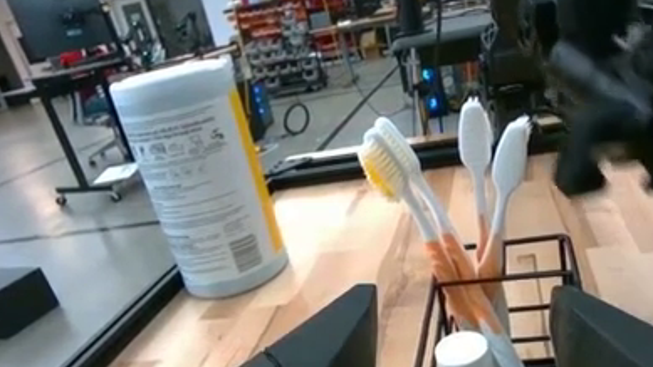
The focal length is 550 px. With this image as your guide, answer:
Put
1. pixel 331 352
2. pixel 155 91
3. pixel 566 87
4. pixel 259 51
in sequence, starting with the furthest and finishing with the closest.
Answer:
1. pixel 259 51
2. pixel 155 91
3. pixel 566 87
4. pixel 331 352

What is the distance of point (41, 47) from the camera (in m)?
3.75

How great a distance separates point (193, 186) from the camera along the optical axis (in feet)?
1.69

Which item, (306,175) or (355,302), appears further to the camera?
(306,175)

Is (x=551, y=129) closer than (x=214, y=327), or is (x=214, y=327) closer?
(x=214, y=327)

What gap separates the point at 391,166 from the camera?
24.8cm

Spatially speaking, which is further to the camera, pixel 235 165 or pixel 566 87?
pixel 235 165

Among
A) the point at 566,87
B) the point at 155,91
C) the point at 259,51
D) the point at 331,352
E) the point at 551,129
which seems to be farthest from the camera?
the point at 259,51

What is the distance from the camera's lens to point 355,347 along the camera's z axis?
0.08 m

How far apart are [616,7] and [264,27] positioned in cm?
435.8

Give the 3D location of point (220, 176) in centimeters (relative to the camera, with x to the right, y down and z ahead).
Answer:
(-9.4, -0.6, 51.8)

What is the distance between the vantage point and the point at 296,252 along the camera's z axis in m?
0.59

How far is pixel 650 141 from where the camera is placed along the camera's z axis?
0.27 meters

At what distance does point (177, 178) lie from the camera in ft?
1.69

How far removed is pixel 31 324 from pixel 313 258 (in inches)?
89.14

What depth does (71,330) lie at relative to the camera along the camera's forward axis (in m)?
2.10

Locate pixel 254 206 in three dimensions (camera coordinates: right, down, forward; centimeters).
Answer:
(-6.7, 2.3, 54.0)

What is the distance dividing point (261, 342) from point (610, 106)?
32.1 centimetres

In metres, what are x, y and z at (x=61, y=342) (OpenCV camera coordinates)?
(-0.917, 0.563, 2.040)

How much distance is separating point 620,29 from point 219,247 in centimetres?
38.4

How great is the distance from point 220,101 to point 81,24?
3899mm

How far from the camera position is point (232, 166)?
0.52m

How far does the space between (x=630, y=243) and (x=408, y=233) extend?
0.21 m
